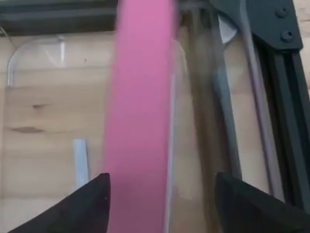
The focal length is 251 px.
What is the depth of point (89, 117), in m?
0.195
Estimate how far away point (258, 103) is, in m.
0.187
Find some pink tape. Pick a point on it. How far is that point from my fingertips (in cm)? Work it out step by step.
Where the fingertips would meet: pixel (164, 183), depth ≈ 10.9 cm
Pink tape: pixel (139, 131), depth ≈ 12.3 cm
Forward = object depth − fingertip depth = 12.3 − 10.9 = 1.4 cm
Right of the fingertips ≈ -1.1 cm
Down from the fingertips ≈ -2.3 cm
Total distance = √(forward² + right² + down²) = √(1.4² + (-1.1)² + (-2.3)²) = 2.9 cm
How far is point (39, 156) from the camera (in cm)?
18.8
